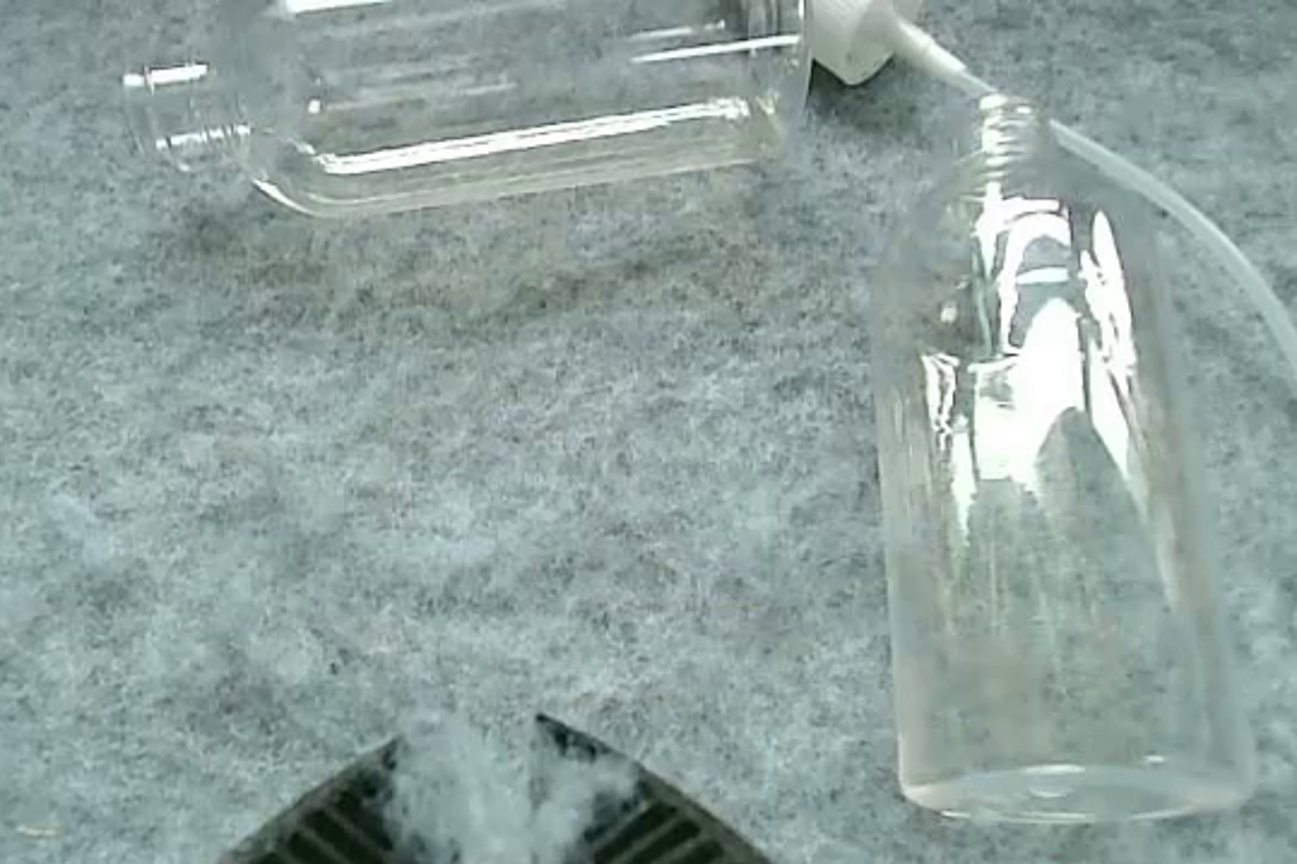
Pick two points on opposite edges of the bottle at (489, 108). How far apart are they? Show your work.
Physical size ≈ 13.0 cm
Edge pixels: (128, 108), (802, 108)
Size in the image = 802 - 128 = 674 px
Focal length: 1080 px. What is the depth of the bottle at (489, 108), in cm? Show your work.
Depth = focal length × physical size / size in the image = 1080 × 13.0 / 674 = 20.8 cm
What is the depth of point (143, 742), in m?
0.168
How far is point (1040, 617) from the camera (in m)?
0.143
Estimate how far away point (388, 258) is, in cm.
19.8
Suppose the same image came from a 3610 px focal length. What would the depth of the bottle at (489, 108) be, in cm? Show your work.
Depth = focal length × physical size / size in the image = 3610 × 13.0 / 674 = 69.6 cm
